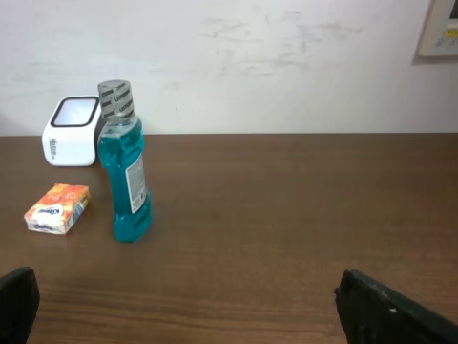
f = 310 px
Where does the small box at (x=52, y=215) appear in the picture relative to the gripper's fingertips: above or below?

above

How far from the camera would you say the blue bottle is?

11.7in

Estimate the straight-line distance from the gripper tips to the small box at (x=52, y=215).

12.8in

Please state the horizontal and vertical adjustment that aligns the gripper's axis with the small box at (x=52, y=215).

6.5in to the left, 5.3in down

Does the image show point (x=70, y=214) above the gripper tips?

yes

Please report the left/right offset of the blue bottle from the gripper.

2.5in to the left

